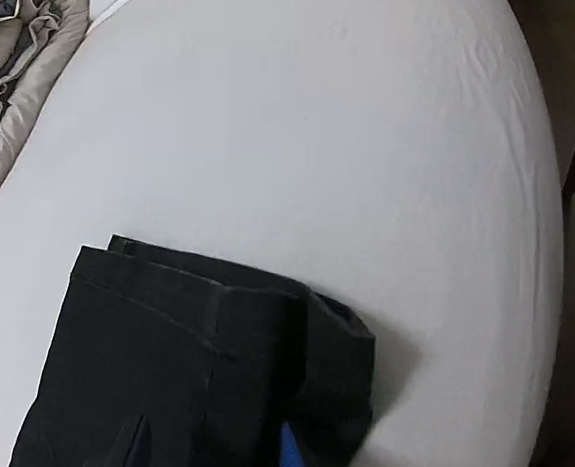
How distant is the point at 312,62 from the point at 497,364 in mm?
193

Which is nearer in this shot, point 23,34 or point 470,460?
point 470,460

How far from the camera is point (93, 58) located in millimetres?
594

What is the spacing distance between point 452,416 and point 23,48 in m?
1.058

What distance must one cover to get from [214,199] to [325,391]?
13.3 cm

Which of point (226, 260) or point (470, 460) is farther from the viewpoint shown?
point (226, 260)

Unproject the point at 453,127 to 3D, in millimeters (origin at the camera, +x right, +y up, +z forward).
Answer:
(73, 48, 151)

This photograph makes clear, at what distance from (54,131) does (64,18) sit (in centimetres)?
47.6

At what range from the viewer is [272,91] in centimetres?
23.0

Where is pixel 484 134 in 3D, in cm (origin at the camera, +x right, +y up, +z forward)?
(8.3, 4.5, 14.1)

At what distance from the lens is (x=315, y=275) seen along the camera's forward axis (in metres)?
0.157

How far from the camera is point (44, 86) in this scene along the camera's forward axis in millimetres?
738

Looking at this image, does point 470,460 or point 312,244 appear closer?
point 470,460

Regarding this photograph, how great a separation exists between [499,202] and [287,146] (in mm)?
112

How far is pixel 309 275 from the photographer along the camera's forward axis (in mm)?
158

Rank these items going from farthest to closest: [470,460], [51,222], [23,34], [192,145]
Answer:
[23,34]
[51,222]
[192,145]
[470,460]

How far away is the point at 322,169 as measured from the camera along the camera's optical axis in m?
0.181

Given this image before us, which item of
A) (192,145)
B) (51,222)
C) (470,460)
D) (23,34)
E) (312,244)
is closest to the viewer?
(470,460)

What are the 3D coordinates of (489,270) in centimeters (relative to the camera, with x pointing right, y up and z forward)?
(7.1, -0.9, 11.9)

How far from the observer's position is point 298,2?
0.267 meters

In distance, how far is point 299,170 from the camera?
0.618ft

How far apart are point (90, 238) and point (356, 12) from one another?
0.870ft

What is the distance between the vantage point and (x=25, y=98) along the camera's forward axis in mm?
708
